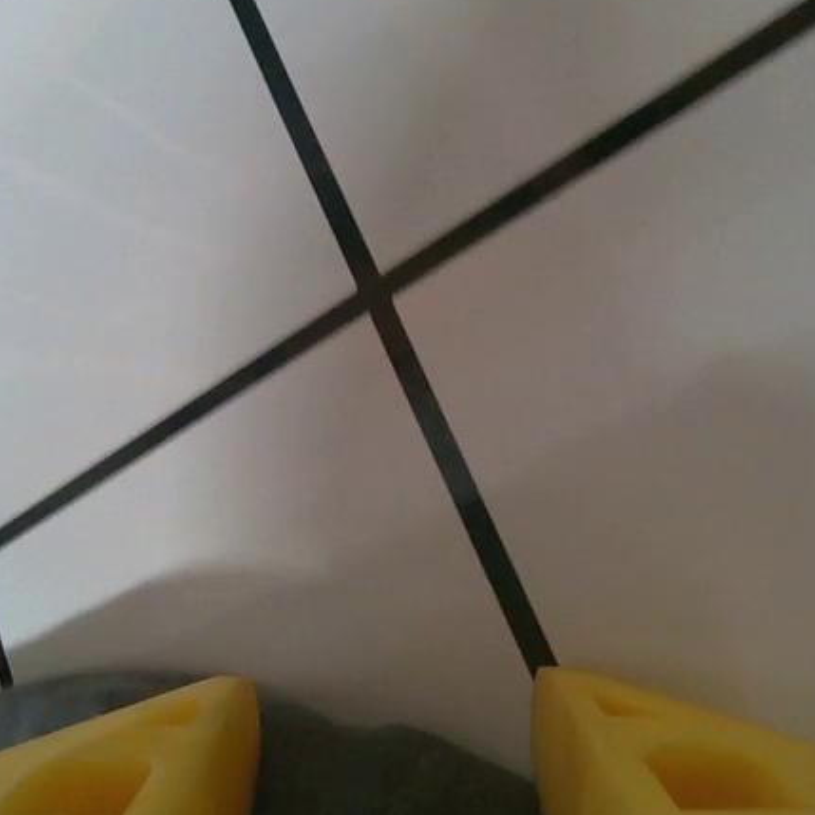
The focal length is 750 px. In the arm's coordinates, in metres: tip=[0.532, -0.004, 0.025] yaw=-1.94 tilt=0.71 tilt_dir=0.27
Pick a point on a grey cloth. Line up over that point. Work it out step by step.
Grey cloth: pixel (388, 802)
Where the gripper would land: (427, 694)
Gap right in the picture ≈ -0.006 m
Gap up in the picture ≈ -0.015 m
Picture right, in the arm's axes = (cos(yaw), sin(yaw)) = (cos(-1.94), sin(-1.94)) = (-0.361, -0.933)
Picture up, in the arm's axes = (-sin(yaw), cos(yaw)) = (0.933, -0.361)
Move = gap right · picture right + gap up · picture up = -0.006 · (-0.361, -0.933) + (-0.015) · (0.933, -0.361) = (-0.012, 0.011) m
Goal = tip + move = (0.532, -0.004) + (-0.012, 0.011) = (0.520, 0.007) m
Length of the move = √((-0.012)² + 0.011²) = 0.016 m
Lined up already (within 0.02 m)? 0.016 < 0.02, so yes
